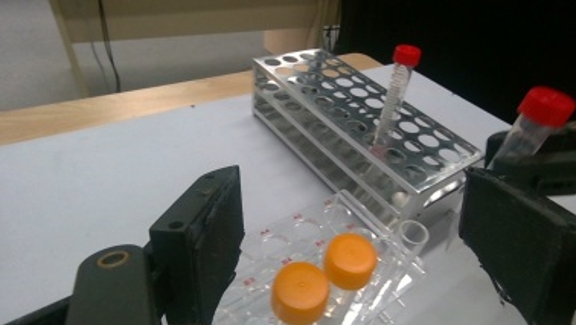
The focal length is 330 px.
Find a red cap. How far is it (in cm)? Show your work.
Position in the image: (547, 106)
Endpoints: (527, 96), (567, 116)
Span in pixels = √((567 − 527)² + (116 − 96)²) = 45 px
Actual span ≈ 2.0 cm
Distance = focal length × actual span / span in pixels = 330 × 2.0 / 45 = 14.7 cm
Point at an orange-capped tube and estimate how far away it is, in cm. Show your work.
Position in the image: (300, 284)
Endpoints: (275, 313), (322, 315)
Span in pixels = √((322 − 275)² + (315 − 313)²) = 47 px
Actual span ≈ 1.7 cm
Distance = focal length × actual span / span in pixels = 330 × 1.7 / 47 = 11.9 cm
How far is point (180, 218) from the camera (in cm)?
6.9
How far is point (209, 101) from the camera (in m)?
0.461
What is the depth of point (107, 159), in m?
0.321
